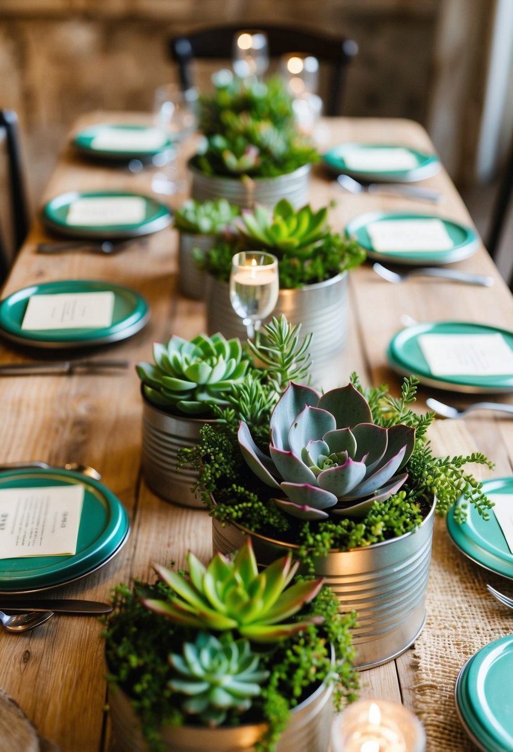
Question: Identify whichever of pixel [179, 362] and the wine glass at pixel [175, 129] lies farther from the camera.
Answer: the wine glass at pixel [175, 129]

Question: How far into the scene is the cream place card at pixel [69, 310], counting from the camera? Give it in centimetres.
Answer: 160.8 centimetres

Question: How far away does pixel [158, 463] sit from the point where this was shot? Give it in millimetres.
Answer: 1317 millimetres

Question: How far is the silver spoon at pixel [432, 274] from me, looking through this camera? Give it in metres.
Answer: 1.744 metres

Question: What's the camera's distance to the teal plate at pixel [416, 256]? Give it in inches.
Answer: 69.1 inches

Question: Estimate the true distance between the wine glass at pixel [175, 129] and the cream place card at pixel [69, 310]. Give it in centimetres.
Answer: 57.0 centimetres

